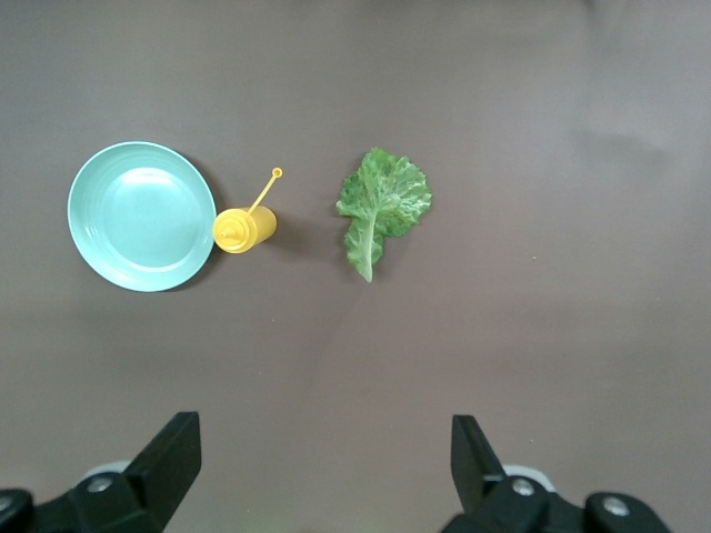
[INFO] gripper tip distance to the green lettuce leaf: 440 mm.
